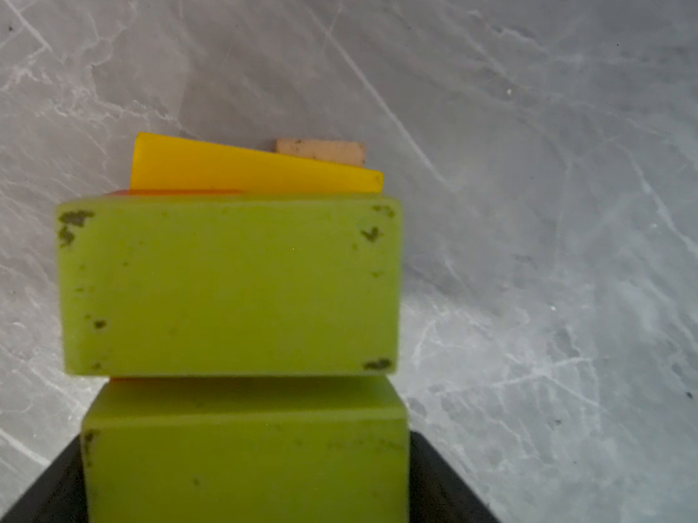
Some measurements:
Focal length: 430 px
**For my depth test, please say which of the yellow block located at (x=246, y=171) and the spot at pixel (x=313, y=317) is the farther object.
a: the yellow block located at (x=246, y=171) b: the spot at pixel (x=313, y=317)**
a

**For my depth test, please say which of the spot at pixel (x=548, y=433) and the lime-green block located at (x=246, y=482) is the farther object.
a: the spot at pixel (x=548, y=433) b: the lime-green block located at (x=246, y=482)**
a

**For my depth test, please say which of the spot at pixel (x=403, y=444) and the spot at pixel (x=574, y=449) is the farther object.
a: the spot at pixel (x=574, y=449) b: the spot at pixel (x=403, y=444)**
a

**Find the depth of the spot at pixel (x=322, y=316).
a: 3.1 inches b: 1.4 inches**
a

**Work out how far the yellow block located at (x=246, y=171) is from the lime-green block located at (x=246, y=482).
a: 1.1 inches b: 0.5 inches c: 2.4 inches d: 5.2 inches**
c

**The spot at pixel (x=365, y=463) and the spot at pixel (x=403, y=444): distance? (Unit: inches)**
0.3 inches.

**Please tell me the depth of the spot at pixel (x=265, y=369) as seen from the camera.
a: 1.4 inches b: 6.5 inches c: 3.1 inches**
c

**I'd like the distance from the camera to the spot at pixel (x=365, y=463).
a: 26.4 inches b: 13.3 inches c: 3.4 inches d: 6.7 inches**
c

